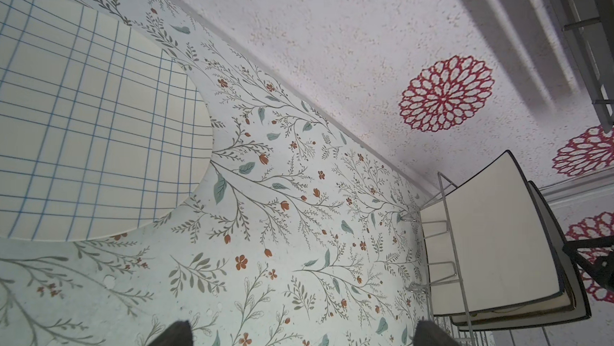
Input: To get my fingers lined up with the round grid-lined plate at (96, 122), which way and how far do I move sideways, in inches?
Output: 8.4 in to the left.
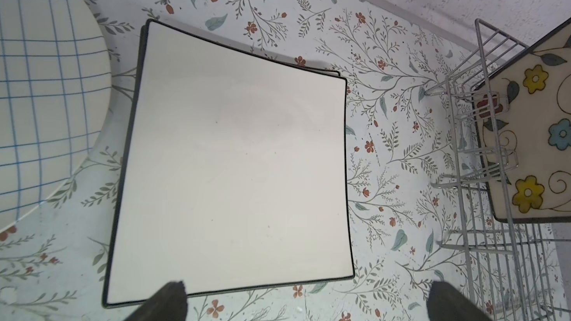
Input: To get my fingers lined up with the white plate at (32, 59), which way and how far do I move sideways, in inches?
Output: 8.6 in to the left.
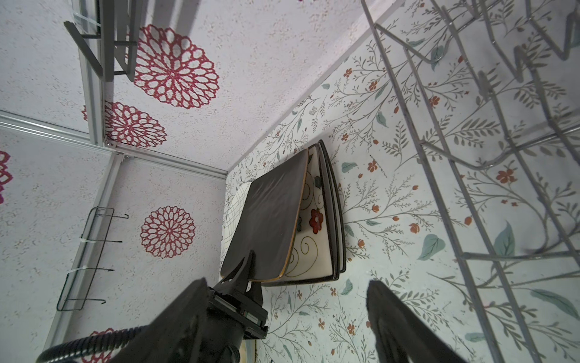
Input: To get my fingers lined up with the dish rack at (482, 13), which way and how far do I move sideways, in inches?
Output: 9.1 in to the right.
